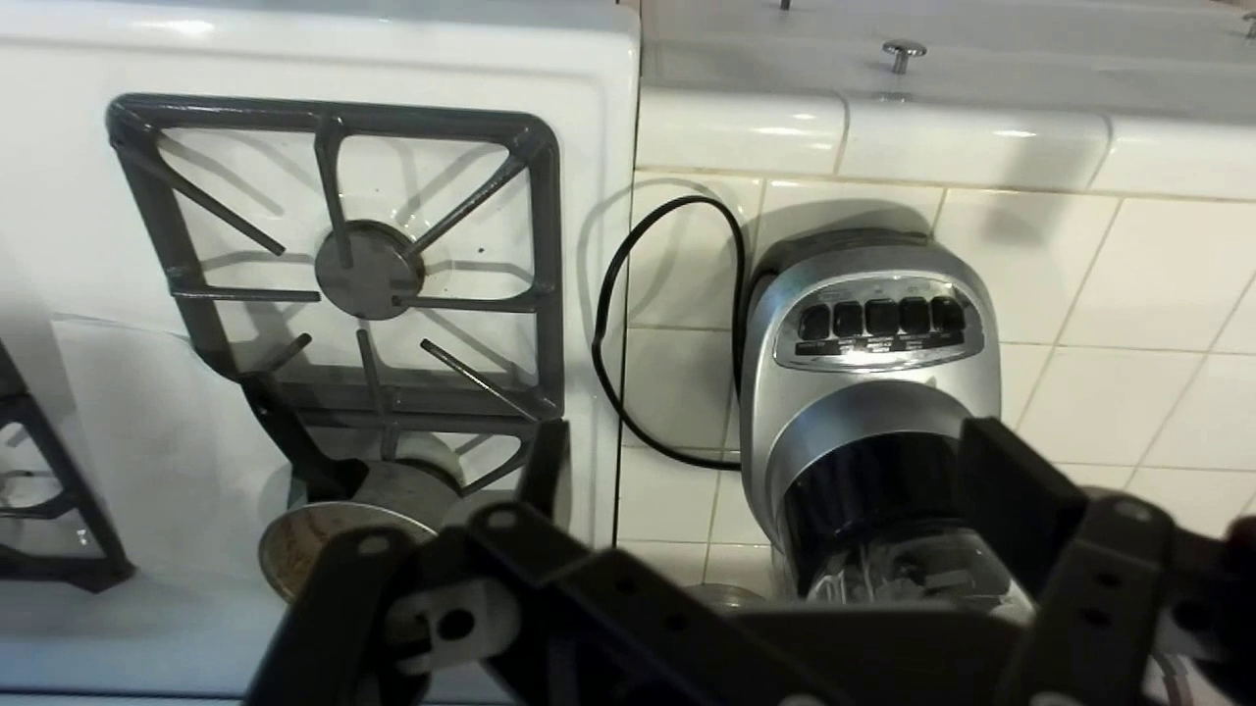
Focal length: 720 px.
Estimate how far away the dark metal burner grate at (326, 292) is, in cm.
49.3
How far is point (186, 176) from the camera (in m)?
0.47
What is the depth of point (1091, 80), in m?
0.49
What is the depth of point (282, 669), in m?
0.08
